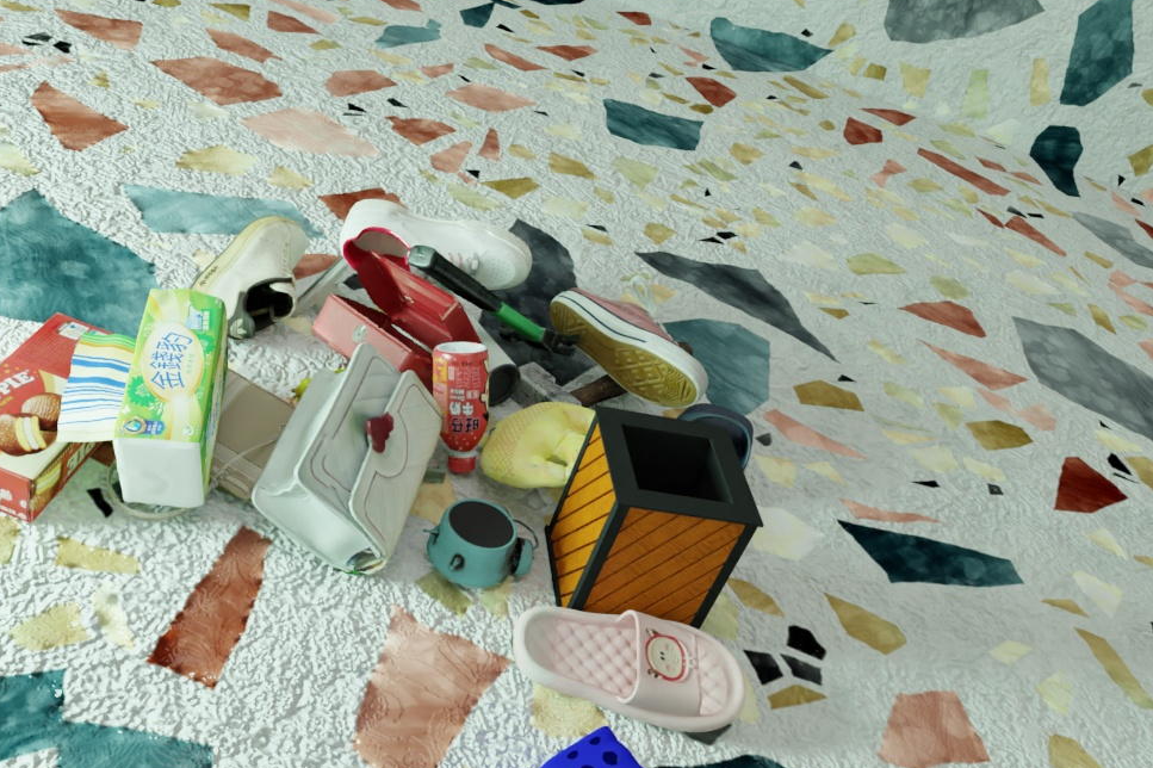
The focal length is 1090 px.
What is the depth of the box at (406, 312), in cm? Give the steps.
Opposite edges: (362, 262), (479, 340)
True size across the line of sight ≈ 16.2 cm
Size in the image = √((479 - 362)² + (340 - 262)²) = 141 px
Depth = focal length × true size / size in the image = 1090 × 16.2 / 141 = 125.2 cm
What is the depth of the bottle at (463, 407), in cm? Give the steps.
Opposite edges: (459, 341), (459, 474)
True size across the line of sight ≈ 14.4 cm
Size in the image = 474 - 341 = 133 px
Depth = focal length × true size / size in the image = 1090 × 14.4 / 133 = 118.0 cm
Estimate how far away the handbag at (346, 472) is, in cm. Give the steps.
Opposite edges: (407, 371), (312, 554)
True size across the line of sight ≈ 20.2 cm
Size in the image = √((407 - 312)² + (554 - 371)²) = 206 px
Depth = focal length × true size / size in the image = 1090 × 20.2 / 206 = 106.9 cm
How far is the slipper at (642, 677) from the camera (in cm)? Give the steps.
Opposite edges: (512, 634), (744, 695)
True size across the line of sight ≈ 22.1 cm
Size in the image = √((744 - 512)² + (695 - 634)²) = 240 px
Depth = focal length × true size / size in the image = 1090 × 22.1 / 240 = 100.4 cm
